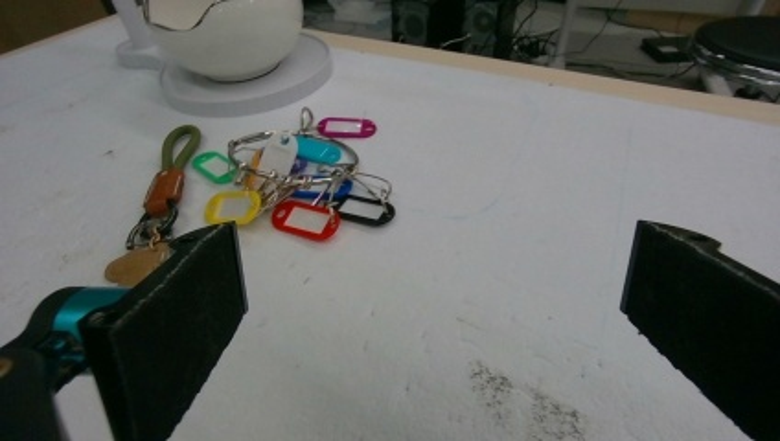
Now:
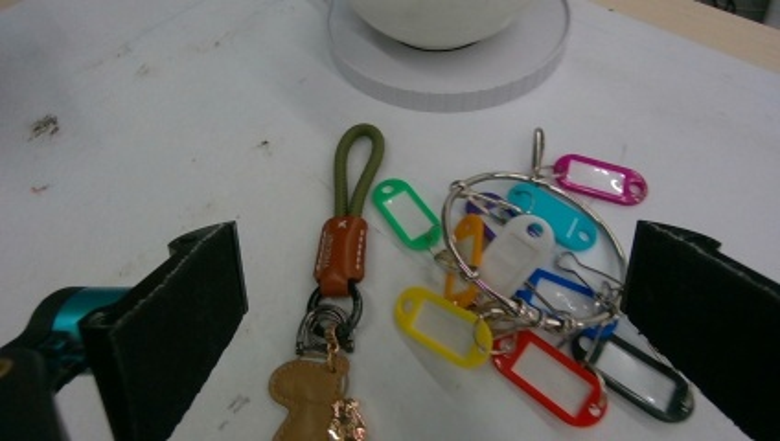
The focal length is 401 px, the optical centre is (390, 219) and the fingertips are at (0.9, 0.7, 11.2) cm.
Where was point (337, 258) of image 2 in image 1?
[160, 191]
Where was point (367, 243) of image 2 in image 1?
[185, 184]
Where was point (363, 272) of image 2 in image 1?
[180, 197]
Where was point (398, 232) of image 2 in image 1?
[209, 176]
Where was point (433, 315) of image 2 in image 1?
[227, 204]
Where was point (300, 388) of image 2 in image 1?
[129, 266]
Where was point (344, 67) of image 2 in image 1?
[173, 100]
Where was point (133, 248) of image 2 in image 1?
out of view
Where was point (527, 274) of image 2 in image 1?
[287, 168]
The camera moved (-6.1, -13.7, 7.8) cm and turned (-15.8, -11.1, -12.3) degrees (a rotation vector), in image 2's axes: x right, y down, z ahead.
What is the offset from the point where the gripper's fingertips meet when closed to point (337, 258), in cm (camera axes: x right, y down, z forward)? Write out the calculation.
In image 1: (160, 191)
Lens distortion: small
Corrected for the turn = (160, 191) rotated by (15.8, 11.1, 12.3) degrees = (264, 42)
Shift in y = 42 - 258 = -216 px
Pixels from centre = 42 - 219 = -177 px
Depth = (focal length * move down - pixels from centre * move ahead) / shift = (401 * (-13.7) - (-177) * 7.8) / (-216) = (-5493.7 - (-1380.6)) / (-216) = -4113.1 / (-216) = 19.0 cm
Right of the camera = (x - centre x) * depth / focal length = (337 - 390) * 19.0 / 401 = -2.5 cm
Down from the camera = (y - centre y) * depth / focal length = (258 - 219) * 19.0 / 401 = 1.8 cm
From the fingertips = (right, down, depth) - fingertips = (-2.5, 1.8, 19.0) - (0.9, 0.7, 11.2) = (-3.4, 1.1, 7.8) cm
Would closing now pinch that exact spot? no
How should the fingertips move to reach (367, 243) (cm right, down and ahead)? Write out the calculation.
In image 1: (185, 184)
Lens distortion: small
Corrected for the turn = (185, 184) rotated by (15.8, 11.1, 12.3) degrees = (287, 38)
Shift in y = 38 - 243 = -205 px
Pixels from centre = 38 - 219 = -181 px
Depth = (focal length * move down - pixels from centre * move ahead) / shift = (401 * (-13.7) - (-181) * 7.8) / (-205) = (-5493.7 - (-1411.8)) / (-205) = -4081.9 / (-205) = 19.9 cm
Right of the camera = (x - centre x) * depth / focal length = (367 - 390) * 19.9 / 401 = -1.1 cm
Down from the camera = (y - centre y) * depth / focal length = (243 - 219) * 19.9 / 401 = 1.2 cm
From the fingertips = (right, down, depth) - fingertips = (-1.1, 1.2, 19.9) - (0.9, 0.7, 11.2) = (-2.0, 0.5, 8.7) cm
Would closing now pinch that exact spot? no
